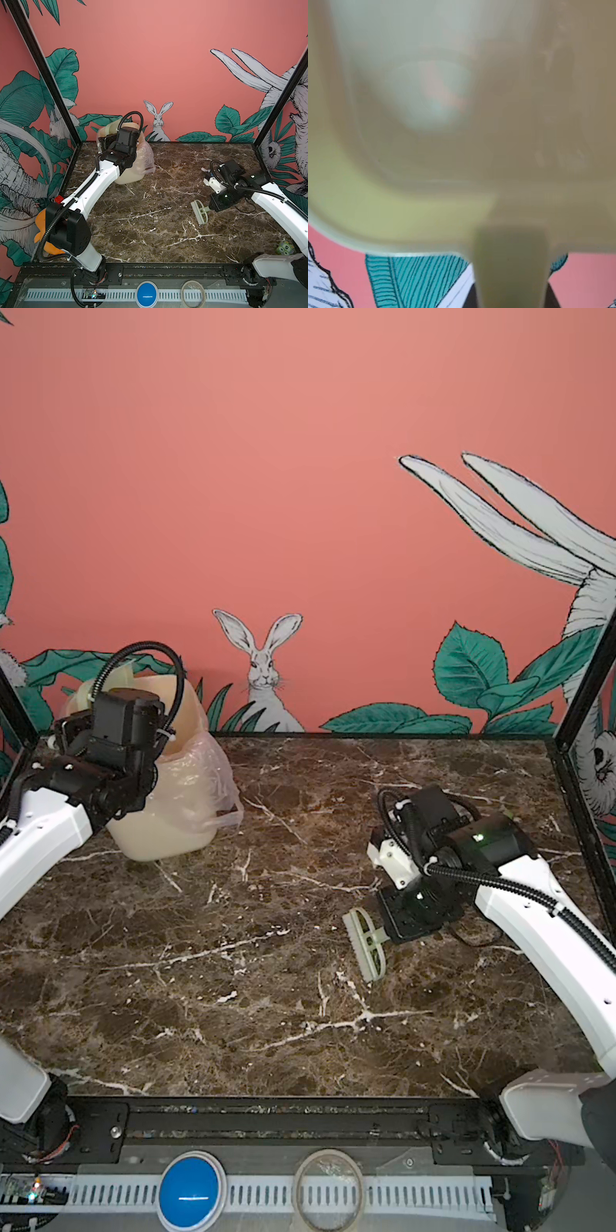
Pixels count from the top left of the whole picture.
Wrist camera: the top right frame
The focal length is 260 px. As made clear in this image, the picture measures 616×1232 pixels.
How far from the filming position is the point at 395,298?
1.304ft

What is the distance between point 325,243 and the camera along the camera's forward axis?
1.439ft

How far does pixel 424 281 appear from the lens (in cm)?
39.7

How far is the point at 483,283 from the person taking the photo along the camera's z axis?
0.060m

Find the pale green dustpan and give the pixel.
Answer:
(509, 79)

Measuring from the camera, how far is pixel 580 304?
0.349 metres

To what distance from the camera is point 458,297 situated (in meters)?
0.382

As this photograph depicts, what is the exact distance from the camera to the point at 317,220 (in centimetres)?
9.5

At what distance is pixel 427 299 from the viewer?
0.389 m
